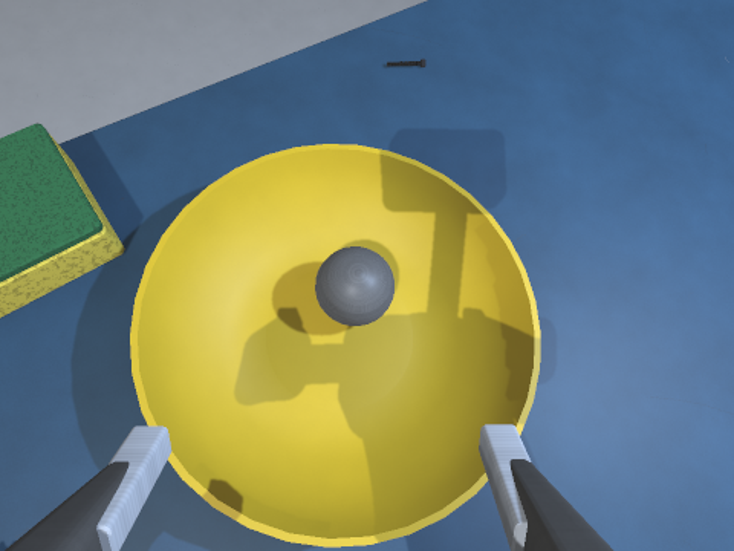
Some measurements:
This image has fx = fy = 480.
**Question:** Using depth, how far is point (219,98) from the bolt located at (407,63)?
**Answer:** ~12.4 centimetres.

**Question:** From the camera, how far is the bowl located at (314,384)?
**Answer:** ~24.3 centimetres.

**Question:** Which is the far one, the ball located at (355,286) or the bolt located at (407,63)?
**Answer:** The bolt.

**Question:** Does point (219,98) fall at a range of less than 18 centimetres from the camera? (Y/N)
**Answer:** N.

